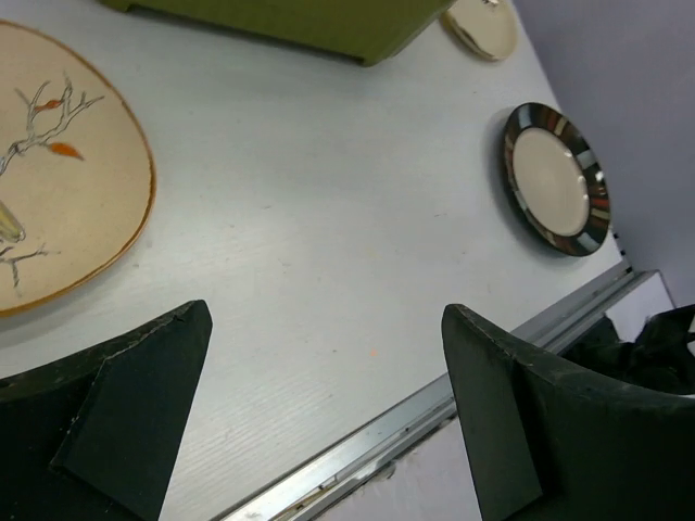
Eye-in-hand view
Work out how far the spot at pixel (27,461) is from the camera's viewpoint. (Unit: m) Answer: about 0.065 m
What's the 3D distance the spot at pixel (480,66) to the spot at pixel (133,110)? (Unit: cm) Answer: about 46.5 cm
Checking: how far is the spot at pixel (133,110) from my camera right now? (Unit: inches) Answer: about 13.3 in
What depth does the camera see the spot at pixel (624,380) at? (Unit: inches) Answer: about 18.1 in
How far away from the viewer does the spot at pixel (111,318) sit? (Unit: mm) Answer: about 297 mm
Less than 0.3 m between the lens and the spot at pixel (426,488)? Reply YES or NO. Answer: NO
